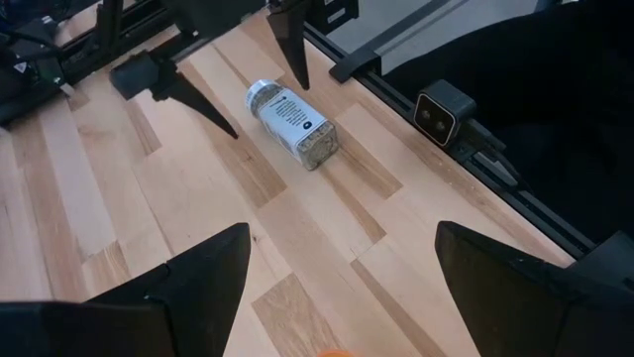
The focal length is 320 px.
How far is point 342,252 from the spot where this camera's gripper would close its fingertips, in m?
0.187

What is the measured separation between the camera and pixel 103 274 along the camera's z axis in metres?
0.325

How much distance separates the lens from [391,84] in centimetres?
37.2

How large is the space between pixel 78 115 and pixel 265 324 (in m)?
0.408

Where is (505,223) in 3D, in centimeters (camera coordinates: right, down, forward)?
(16.2, 3.6, 27.7)

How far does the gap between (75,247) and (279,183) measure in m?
0.236

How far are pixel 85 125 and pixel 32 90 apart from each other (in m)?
0.110

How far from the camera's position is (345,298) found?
0.272 meters

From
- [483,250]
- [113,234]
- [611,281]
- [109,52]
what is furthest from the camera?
[109,52]

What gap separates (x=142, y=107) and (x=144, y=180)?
12.3 cm

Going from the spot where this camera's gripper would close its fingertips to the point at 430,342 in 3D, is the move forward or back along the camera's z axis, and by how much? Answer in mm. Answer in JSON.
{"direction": "forward", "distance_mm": 136}

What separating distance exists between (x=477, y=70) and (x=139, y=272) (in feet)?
1.792

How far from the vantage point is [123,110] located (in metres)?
0.440

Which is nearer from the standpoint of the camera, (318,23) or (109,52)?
(109,52)

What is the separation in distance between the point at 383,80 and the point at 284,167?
6.16 inches

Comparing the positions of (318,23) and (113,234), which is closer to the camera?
(113,234)

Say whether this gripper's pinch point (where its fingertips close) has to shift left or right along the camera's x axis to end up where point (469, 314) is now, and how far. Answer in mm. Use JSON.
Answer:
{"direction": "right", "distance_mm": 32}

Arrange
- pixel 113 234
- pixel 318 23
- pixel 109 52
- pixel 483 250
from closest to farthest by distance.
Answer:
pixel 483 250 → pixel 113 234 → pixel 109 52 → pixel 318 23

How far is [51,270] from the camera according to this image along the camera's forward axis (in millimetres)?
340

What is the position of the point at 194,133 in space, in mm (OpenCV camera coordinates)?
(-153, -59, 393)

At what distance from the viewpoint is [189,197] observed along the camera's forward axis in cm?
35.0

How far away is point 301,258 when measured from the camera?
0.969ft

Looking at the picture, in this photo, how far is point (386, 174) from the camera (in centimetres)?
31.9

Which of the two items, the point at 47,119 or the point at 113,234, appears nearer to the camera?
the point at 113,234

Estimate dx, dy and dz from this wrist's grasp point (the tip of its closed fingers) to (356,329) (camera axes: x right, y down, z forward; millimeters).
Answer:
(20, 101, 150)

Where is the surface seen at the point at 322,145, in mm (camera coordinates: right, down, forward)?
(3, -36, 317)

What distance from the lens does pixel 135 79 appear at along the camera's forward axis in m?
0.228
